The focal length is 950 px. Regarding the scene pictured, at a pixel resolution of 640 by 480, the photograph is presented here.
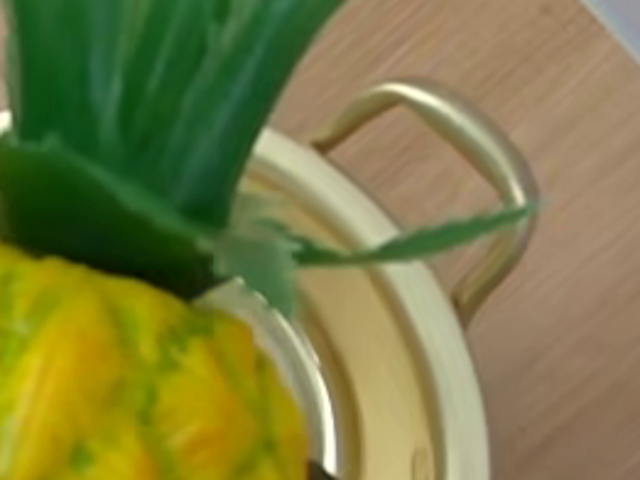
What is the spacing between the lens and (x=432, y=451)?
21.5 cm

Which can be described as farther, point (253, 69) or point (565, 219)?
point (565, 219)

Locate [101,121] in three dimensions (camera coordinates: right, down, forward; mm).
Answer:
(-22, -12, 93)

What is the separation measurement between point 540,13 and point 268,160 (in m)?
0.144

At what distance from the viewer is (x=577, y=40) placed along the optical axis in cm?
32.6

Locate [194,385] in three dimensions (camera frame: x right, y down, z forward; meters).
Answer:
(-0.012, 0.014, 0.088)

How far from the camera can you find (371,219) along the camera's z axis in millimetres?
221

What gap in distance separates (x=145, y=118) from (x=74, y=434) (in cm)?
3.3

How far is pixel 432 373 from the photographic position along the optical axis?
0.709 feet

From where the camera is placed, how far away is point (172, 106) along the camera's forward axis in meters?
0.095

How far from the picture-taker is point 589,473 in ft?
0.969

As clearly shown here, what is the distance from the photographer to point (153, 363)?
0.087 m

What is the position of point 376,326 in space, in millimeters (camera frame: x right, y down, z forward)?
(12, 20, 221)

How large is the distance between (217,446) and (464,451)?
0.137 meters

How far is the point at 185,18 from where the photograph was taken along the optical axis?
0.091m

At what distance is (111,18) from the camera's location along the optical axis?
0.090 m

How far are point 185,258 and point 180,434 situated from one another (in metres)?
0.022

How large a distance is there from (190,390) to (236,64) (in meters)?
0.032

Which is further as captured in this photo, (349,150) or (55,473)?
(349,150)

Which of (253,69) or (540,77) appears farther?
(540,77)
